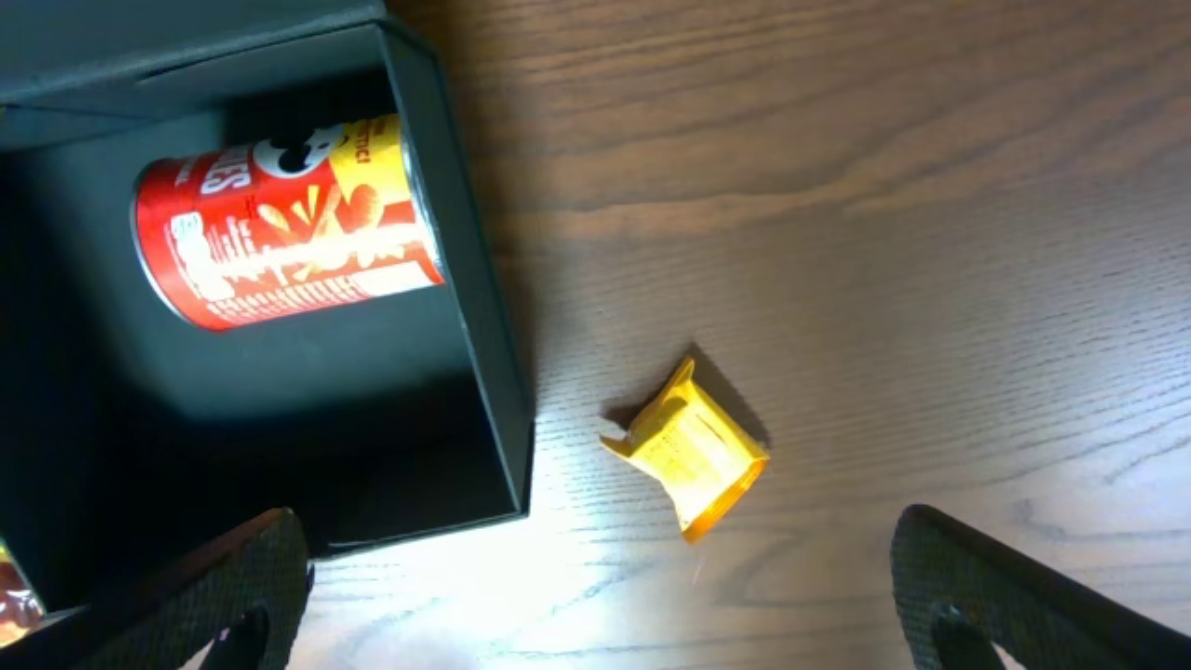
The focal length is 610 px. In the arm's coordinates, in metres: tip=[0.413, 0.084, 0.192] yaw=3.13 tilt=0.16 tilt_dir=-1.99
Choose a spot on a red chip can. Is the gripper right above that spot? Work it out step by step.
Red chip can: at (283, 229)
Spot straight below the gripper: (565, 288)
Gap right in the image ≈ -0.097 m
Gap up in the image ≈ 0.036 m
Image right, in the arm's axes = (cos(yaw), sin(yaw)) = (cos(3.13), sin(3.13)) = (-1.000, 0.012)
Image up, in the arm's axes = (-sin(yaw), cos(yaw)) = (-0.012, -1.000)
Move = gap right × image right + gap up × image up = -0.097 × (-1.000, 0.012) + 0.036 × (-0.012, -1.000) = (0.097, -0.037) m
Target = tip + move = (0.413, 0.084) + (0.097, -0.037) = (0.510, 0.047) m
Length of the move = √(0.097² + (-0.037)²) = 0.104 m
Lined up (within 0.02 m)? 0.104 ≥ 0.02, so no
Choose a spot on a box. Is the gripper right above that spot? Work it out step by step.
Box: at (345, 412)
Spot straight below the gripper: (565, 288)
Gap right in the image ≈ -0.110 m
Gap up in the image ≈ -0.062 m
Image right, in the arm's axes = (cos(yaw), sin(yaw)) = (cos(3.13), sin(3.13)) = (-1.000, 0.012)
Image up, in the arm's axes = (-sin(yaw), cos(yaw)) = (-0.012, -1.000)
Move = gap right × image right + gap up × image up = -0.110 × (-1.000, 0.012) + (-0.062) × (-0.012, -1.000) = (0.111, 0.061) m
Target = tip + move = (0.413, 0.084) + (0.111, 0.061) = (0.524, 0.145) m
Length of the move = √(0.111² + 0.061²) = 0.127 m
Lined up (within 0.02 m)? 0.127 ≥ 0.02, so no
